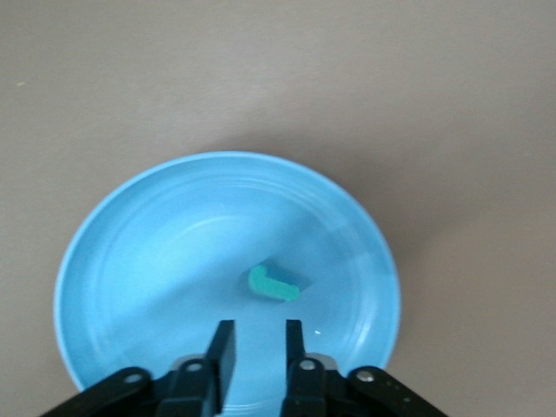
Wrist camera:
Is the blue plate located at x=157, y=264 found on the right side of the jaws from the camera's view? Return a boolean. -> false
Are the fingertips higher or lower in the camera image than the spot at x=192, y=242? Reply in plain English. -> In the camera image, the fingertips appear lower than the spot at x=192, y=242.
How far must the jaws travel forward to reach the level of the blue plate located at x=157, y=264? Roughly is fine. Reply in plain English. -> Looking down the gripper's axis, the fingertips are behind the blue plate located at x=157, y=264 by 5 centimetres.
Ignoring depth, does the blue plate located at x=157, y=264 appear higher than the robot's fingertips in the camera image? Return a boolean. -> True.
